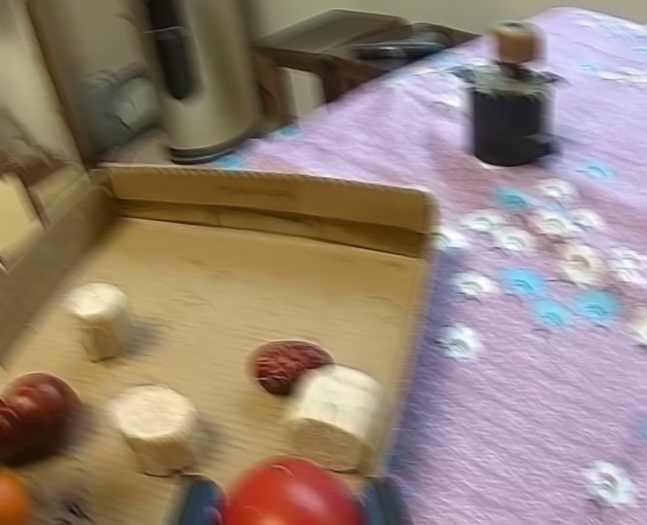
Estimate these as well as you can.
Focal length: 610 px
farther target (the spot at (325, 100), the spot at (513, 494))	the spot at (325, 100)
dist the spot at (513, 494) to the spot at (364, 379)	7.4cm
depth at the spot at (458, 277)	31.3cm
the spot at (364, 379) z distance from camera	22.8cm
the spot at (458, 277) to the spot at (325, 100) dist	129.1cm
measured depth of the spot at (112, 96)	213.2cm
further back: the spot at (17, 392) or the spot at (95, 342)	the spot at (95, 342)
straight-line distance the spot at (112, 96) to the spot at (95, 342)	210.1cm
